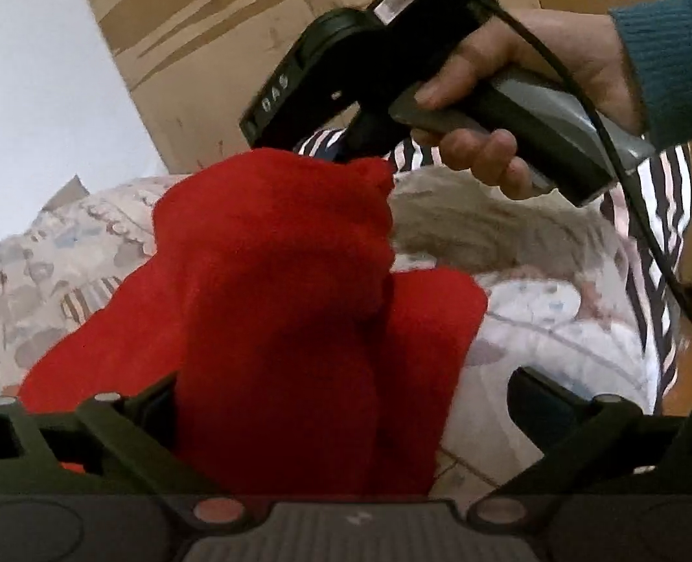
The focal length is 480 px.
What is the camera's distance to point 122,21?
125.6 centimetres

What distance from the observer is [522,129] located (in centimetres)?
21.6

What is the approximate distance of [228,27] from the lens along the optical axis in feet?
3.391

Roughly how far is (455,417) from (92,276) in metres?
0.512

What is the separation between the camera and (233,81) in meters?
1.147

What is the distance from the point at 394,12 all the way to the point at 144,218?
0.518 metres

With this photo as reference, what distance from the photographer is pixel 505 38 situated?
20.5 centimetres

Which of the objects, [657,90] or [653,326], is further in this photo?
[653,326]

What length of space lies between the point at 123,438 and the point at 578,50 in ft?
0.793

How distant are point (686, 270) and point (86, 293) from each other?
1001 mm

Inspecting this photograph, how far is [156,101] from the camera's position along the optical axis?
4.601 feet

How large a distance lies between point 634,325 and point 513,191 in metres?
0.095

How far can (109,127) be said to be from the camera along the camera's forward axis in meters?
1.436

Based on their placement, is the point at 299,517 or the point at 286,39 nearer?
the point at 299,517

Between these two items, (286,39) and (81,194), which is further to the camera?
(81,194)

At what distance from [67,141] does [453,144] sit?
1.513 meters

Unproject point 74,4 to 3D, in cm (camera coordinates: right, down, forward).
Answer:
(-95.2, -93.6, 125.6)

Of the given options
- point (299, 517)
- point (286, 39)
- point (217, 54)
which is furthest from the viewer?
point (217, 54)

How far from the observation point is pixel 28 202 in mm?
1259

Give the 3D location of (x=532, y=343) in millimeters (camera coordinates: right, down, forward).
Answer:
(84, 29, 206)

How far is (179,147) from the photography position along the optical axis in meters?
1.480

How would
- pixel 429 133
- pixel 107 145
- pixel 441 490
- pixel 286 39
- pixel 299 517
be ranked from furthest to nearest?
1. pixel 107 145
2. pixel 286 39
3. pixel 429 133
4. pixel 441 490
5. pixel 299 517

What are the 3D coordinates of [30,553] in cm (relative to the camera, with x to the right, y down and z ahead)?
(-4.0, 3.5, 4.4)
